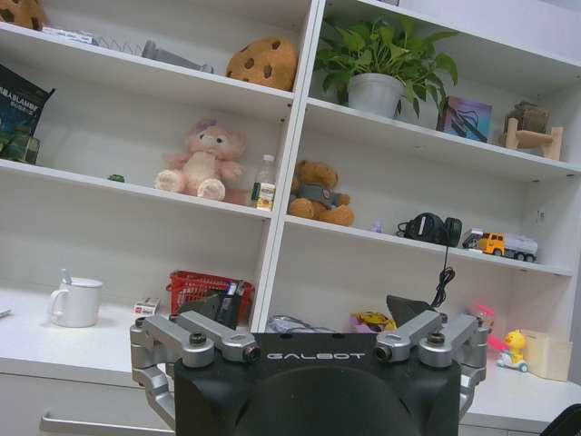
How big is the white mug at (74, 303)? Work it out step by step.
Real span ~ 10.6 cm
Edges: (71, 327), (79, 278)
Span in pixels = sqrt((79 - 71)**2 + (327 - 278)**2) = 50 px
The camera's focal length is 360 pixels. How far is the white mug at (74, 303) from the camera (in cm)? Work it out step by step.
Distance from the camera = focal length * real span / span in pixels = 360 * 10.6 / 50 = 76.3 cm
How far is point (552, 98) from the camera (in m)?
1.34
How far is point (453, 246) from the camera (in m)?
1.11
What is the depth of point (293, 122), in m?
1.00
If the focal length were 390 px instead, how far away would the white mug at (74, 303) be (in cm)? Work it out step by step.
Distance from the camera = focal length * real span / span in pixels = 390 * 10.6 / 50 = 82.7 cm
